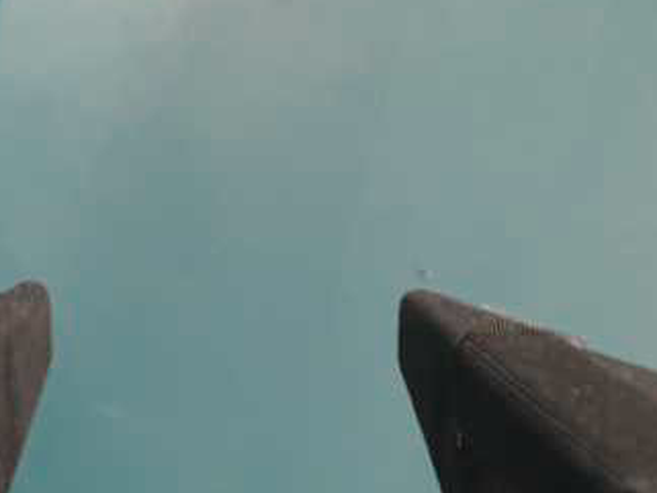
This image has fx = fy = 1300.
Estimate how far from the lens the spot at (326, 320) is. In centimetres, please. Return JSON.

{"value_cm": 29.0}

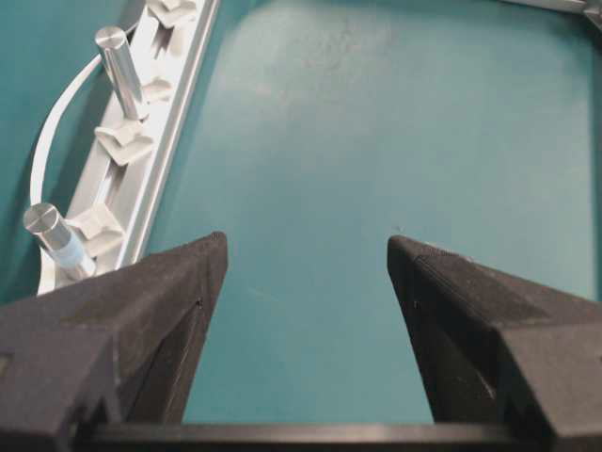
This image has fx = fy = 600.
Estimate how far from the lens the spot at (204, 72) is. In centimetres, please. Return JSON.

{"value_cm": 32.6}

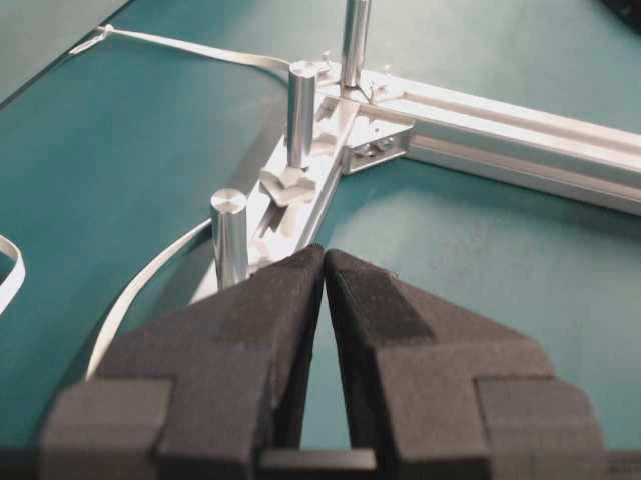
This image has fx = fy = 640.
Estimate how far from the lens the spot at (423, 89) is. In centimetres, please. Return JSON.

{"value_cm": 34.2}

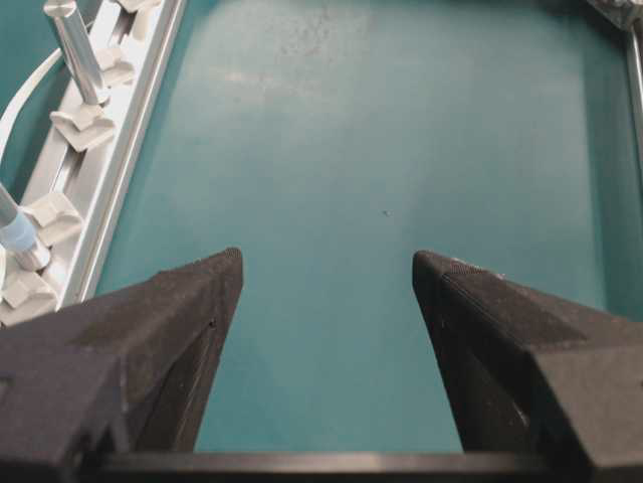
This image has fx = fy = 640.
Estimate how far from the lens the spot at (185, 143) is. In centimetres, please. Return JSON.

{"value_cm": 30.4}

